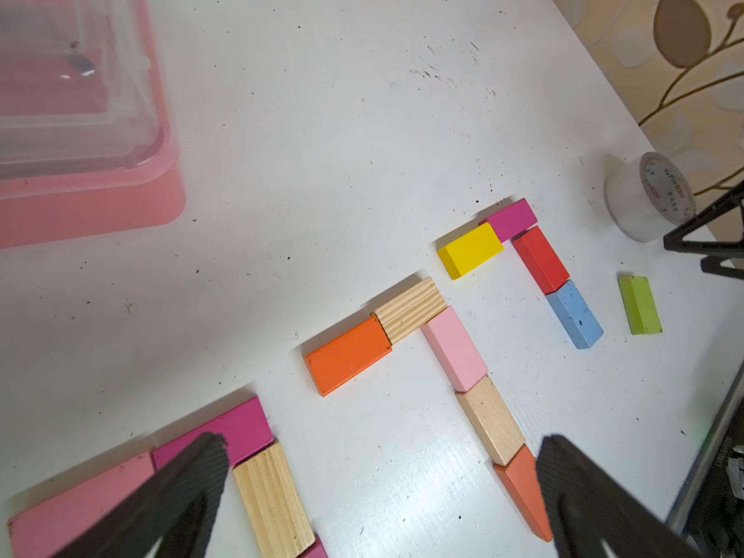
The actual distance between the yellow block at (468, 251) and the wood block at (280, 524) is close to 9.2 inches.
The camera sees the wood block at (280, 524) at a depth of 7.6 inches.
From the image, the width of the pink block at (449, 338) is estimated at 1.2 inches.
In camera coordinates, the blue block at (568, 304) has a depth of 12.7 inches.
